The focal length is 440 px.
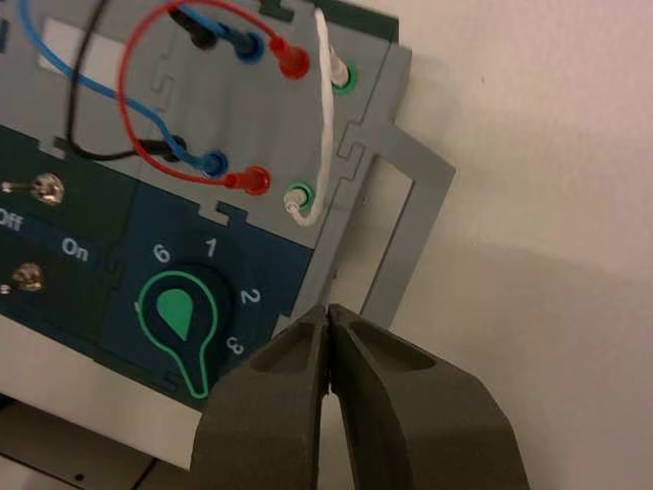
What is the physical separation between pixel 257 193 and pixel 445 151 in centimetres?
12.6

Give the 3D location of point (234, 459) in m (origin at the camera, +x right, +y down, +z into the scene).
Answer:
(-0.015, 0.034, 0.068)

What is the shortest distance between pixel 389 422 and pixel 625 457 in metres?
0.28

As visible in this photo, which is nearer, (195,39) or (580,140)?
(195,39)

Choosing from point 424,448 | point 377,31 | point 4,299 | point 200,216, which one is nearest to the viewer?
point 424,448

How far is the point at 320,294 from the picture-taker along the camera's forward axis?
21.2 cm

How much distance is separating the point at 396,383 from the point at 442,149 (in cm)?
21.2

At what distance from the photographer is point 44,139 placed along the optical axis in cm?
22.3

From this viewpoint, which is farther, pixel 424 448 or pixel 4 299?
pixel 4 299

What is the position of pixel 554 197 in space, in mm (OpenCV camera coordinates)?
(134, -28, 263)

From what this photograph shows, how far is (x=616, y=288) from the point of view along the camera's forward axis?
0.866ft

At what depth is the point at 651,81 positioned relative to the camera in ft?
0.81

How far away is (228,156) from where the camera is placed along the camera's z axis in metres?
0.21

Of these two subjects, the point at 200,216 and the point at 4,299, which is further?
the point at 4,299

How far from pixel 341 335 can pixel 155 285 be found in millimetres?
123

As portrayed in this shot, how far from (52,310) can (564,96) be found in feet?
1.04

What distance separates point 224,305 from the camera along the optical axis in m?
0.21

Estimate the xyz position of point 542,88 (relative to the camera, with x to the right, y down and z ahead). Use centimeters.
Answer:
(12.3, -9.0, 25.5)

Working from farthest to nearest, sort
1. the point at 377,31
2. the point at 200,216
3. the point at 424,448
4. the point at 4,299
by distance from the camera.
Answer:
the point at 4,299, the point at 200,216, the point at 377,31, the point at 424,448

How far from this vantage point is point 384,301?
207 mm

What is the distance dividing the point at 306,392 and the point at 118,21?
0.21m

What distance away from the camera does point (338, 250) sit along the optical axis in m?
0.21

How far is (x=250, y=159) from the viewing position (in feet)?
0.68
